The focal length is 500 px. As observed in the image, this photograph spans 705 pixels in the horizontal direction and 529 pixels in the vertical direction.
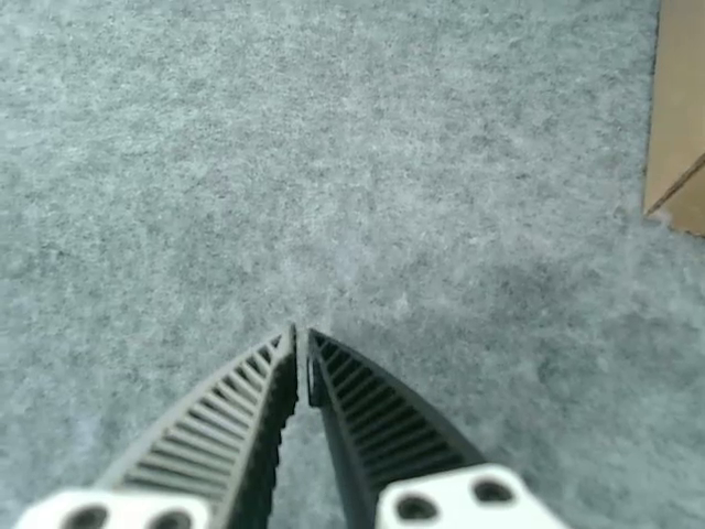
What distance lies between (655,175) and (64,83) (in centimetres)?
23.8

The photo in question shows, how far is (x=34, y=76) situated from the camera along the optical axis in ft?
0.70

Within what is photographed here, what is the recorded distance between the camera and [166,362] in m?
0.16

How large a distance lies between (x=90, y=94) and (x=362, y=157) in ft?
0.39

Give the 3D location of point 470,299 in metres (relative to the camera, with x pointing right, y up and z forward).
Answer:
(0.040, -0.011, 0.167)

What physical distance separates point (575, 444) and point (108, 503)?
127 millimetres

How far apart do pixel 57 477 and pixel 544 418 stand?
14.4 cm

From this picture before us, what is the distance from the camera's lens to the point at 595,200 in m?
0.18

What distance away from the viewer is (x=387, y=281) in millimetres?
170

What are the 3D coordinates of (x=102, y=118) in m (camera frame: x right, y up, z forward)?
(-0.101, 0.060, 0.203)

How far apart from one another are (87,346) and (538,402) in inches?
5.64

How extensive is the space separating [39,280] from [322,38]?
15.1cm

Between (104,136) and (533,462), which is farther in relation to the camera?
(104,136)

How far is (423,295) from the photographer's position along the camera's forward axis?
16.8cm

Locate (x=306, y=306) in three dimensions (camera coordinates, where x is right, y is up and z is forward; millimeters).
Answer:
(-15, -13, 166)

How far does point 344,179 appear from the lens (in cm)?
18.9

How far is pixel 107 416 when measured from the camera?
15.2cm

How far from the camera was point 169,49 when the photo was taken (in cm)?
22.0

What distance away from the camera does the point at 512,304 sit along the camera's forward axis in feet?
0.55

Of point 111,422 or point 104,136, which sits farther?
point 104,136
